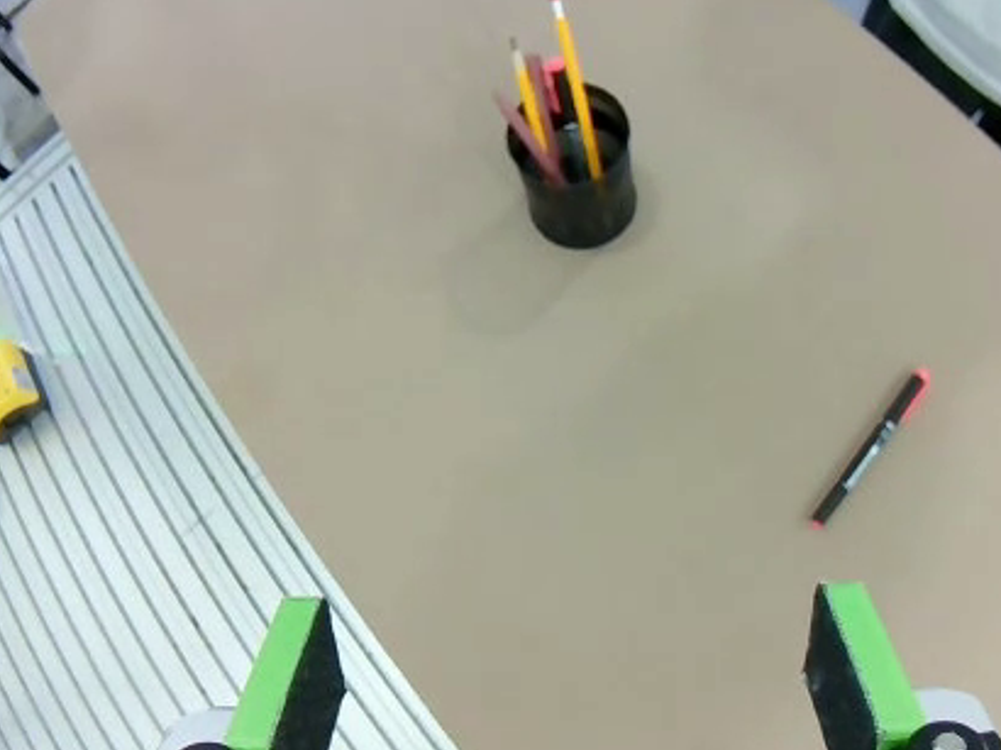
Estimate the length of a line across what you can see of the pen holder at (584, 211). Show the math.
Actual size ≈ 9.9 cm
Edges: (561, 113), (604, 243)
Size in pixels = √((604 − 561)² + (243 − 113)²) = 137 px
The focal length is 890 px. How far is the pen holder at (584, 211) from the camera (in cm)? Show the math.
Distance = focal length × actual size / size in pixels = 890 × 9.9 / 137 = 64.3 cm
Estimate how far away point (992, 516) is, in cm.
55.8
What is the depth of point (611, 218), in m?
0.626
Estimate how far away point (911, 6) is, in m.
0.775
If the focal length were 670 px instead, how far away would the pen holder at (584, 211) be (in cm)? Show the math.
Distance = focal length × actual size / size in pixels = 670 × 9.9 / 137 = 48.4 cm
